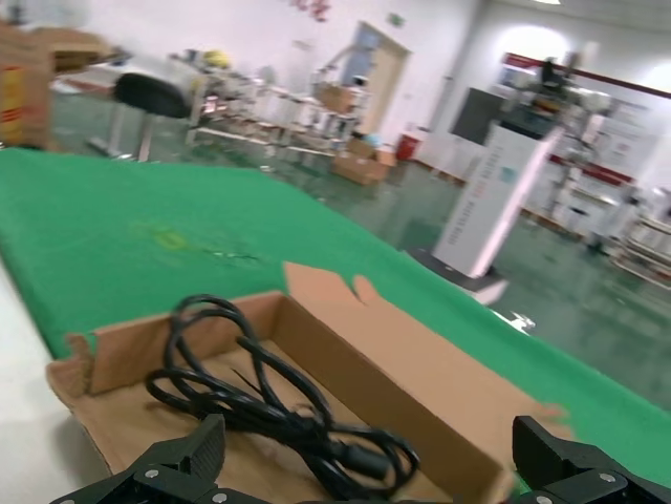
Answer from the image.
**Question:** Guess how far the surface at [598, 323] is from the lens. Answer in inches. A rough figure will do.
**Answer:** 132 in

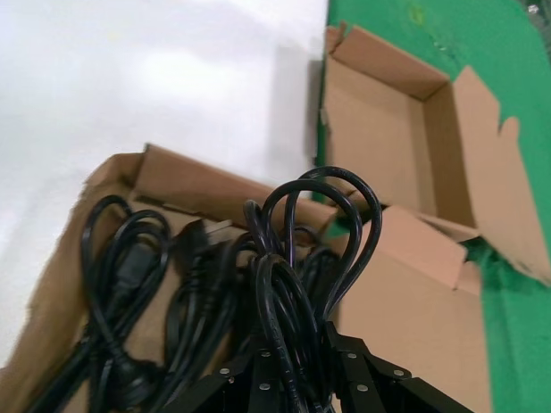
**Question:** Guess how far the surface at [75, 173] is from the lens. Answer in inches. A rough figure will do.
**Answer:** 12 in

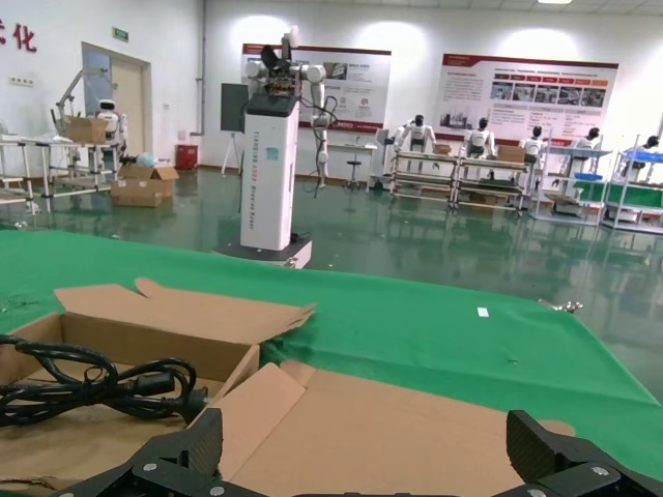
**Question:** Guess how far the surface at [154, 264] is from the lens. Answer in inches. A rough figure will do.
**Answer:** 31 in

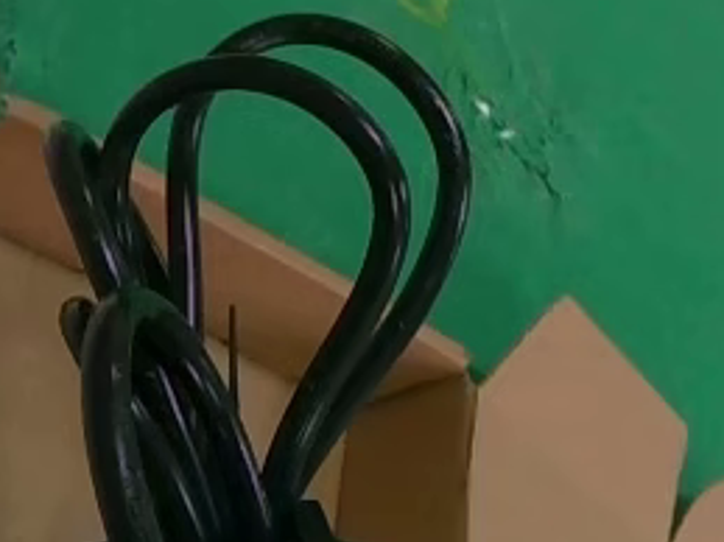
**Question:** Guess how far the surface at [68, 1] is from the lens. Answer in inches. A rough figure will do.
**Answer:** 14 in

